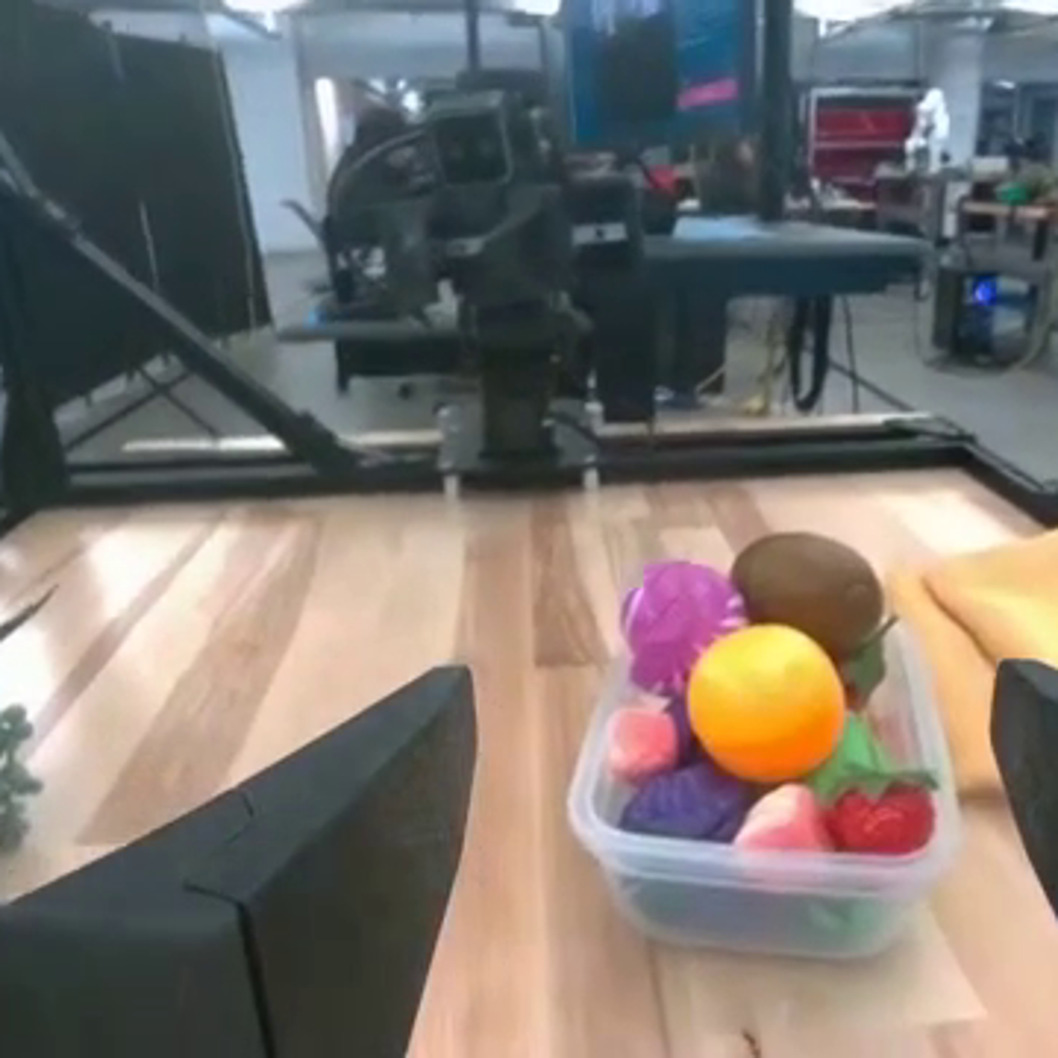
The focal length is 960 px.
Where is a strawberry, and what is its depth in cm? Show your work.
Location: (883, 812)
Edges: (827, 812), (933, 812)
Apparent size = 933 - 827 = 106 px
Real size: about 3.1 cm
Depth = focal length * real size / apparent size = 960 * 3.1 / 106 = 28.1 cm
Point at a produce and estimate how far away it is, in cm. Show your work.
Location: (803, 577)
Edges: (738, 555), (879, 621)
Apparent size = sqrt((879 - 738)^2 + (621 - 555)^2) = 156 px
Real size: about 6.2 cm
Depth = focal length * real size / apparent size = 960 * 6.2 / 156 = 38.2 cm
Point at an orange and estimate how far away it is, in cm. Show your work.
Location: (765, 680)
Edges: (725, 639), (811, 768)
Apparent size = sqrt((811 - 725)^2 + (768 - 639)^2) = 155 px
Real size: about 5.1 cm
Depth = focal length * real size / apparent size = 960 * 5.1 / 155 = 31.6 cm
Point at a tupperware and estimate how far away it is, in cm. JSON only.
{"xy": [815, 906], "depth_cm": 28.8}
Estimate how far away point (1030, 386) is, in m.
4.662
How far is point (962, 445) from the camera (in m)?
0.799
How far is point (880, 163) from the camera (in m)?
4.985
